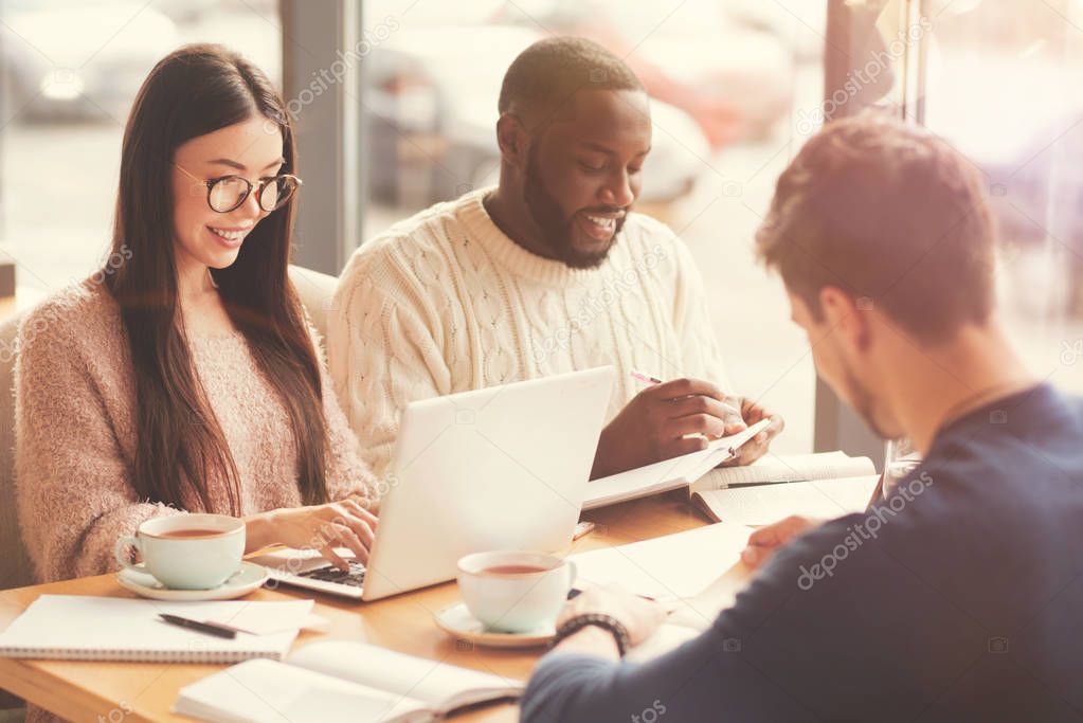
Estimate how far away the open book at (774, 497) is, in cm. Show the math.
Edge pixels: (701, 510), (877, 487)
True span across the view ≈ 19.0 cm
Span in pixels = √((877 − 701)² + (510 − 487)²) = 177 px
Focal length ≈ 2400 px
Distance = focal length × true span / span in pixels = 2400 × 19.0 / 177 = 257.6 cm
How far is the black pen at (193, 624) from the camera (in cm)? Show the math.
Edge pixels: (158, 617), (237, 634)
True span across the view ≈ 7.1 cm
Span in pixels = √((237 − 158)² + (634 − 617)²) = 81 px
Distance = focal length × true span / span in pixels = 2400 × 7.1 / 81 = 210.4 cm
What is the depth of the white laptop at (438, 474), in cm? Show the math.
Edge pixels: (265, 558), (589, 474)
True span across the view ≈ 31.3 cm
Span in pixels = √((589 − 265)² + (558 − 474)²) = 335 px
Distance = focal length × true span / span in pixels = 2400 × 31.3 / 335 = 224.2 cm
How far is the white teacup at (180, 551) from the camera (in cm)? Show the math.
Edge pixels: (115, 548), (244, 553)
True span across the view ≈ 11.9 cm
Span in pixels = √((244 − 115)² + (553 − 548)²) = 129 px
Distance = focal length × true span / span in pixels = 2400 × 11.9 / 129 = 221.4 cm
